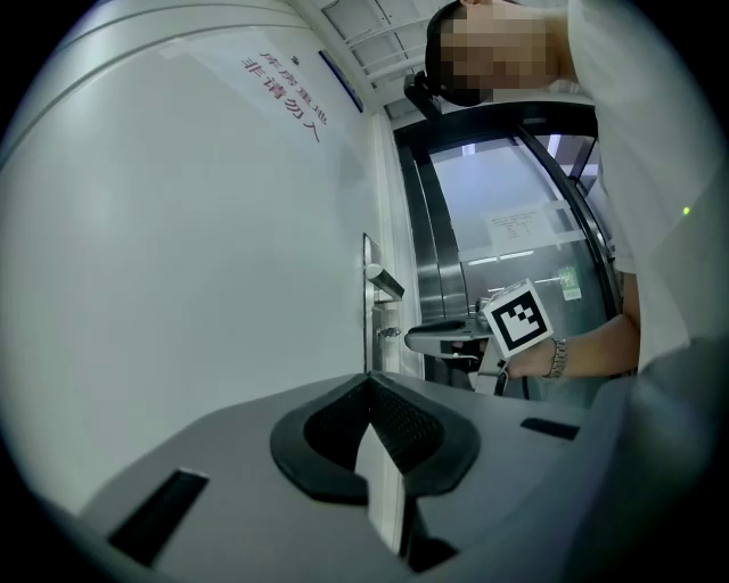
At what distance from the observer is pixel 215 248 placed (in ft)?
0.34

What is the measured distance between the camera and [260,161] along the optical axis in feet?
0.45

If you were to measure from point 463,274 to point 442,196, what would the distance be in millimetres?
473

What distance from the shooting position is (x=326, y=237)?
0.754 feet

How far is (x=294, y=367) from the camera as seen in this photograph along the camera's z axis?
154 millimetres

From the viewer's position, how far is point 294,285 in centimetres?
17.1

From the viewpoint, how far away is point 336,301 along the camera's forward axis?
0.765ft

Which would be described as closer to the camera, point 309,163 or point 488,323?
point 488,323

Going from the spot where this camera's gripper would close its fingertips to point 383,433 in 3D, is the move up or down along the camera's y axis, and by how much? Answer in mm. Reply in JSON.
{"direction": "down", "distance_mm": 32}

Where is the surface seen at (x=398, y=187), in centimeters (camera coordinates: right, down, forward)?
(11.2, -35.6, 52.5)

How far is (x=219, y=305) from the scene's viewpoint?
0.337 feet

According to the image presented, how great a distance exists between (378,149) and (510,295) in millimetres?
669

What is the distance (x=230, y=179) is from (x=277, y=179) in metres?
0.06

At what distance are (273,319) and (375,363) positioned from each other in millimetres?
204

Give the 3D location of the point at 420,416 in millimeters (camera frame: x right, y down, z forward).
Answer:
(24, 55, 64)

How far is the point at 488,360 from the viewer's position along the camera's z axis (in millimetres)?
171

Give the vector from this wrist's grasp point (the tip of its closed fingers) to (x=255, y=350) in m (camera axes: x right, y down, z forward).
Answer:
(-0.098, -0.005, 0.013)

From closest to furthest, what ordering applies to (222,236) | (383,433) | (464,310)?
(383,433)
(222,236)
(464,310)

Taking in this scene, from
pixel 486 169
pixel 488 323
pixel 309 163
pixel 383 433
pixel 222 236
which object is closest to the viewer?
pixel 383 433

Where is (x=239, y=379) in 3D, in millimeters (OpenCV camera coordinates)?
(-95, 67, 105)

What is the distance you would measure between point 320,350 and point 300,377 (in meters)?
0.04

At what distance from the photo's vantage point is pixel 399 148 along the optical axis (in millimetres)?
960

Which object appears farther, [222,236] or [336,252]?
[336,252]

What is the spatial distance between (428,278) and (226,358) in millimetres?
783

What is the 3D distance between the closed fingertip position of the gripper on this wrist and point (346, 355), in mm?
134

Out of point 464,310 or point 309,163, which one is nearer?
point 309,163

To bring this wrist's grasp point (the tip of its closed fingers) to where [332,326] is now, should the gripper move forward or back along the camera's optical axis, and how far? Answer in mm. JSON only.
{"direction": "forward", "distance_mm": 107}
